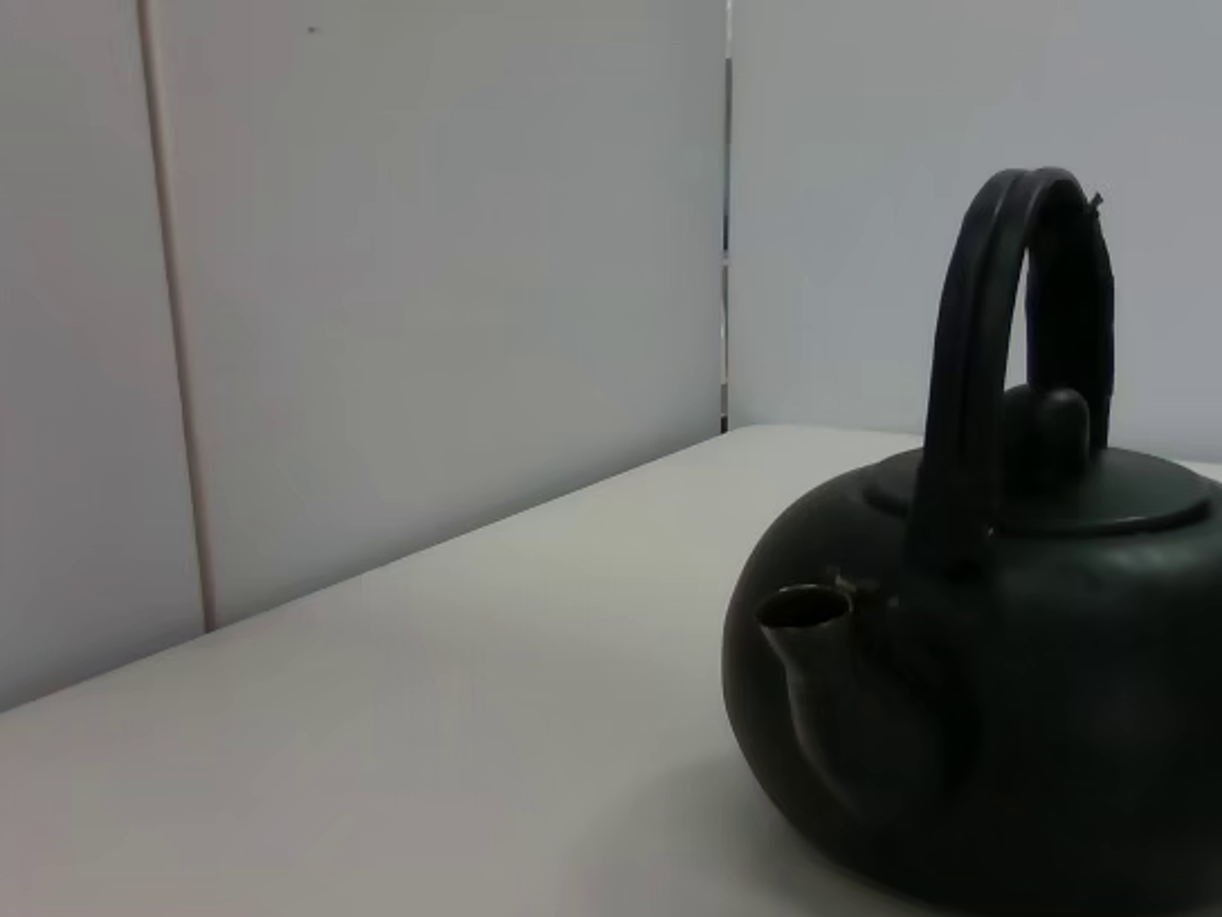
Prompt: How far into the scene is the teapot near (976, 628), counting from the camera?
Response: The depth of the teapot near (976, 628) is 10.5 in.

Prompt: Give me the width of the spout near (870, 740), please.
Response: Width-wise, the spout near (870, 740) comes in at 0.8 in.

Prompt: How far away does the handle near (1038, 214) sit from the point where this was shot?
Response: The range from the camera to the handle near (1038, 214) is 11.4 in.

